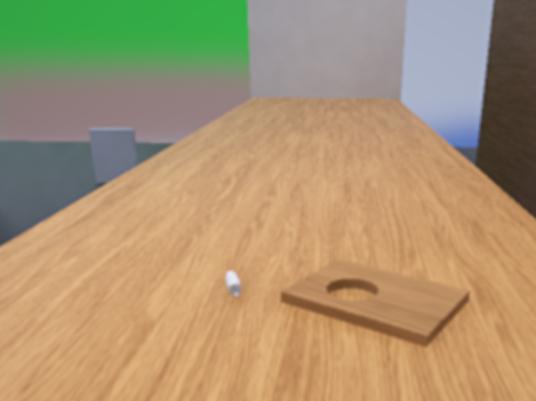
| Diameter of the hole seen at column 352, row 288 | 4 cm |
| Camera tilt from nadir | 75° |
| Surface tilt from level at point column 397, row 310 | 0° |
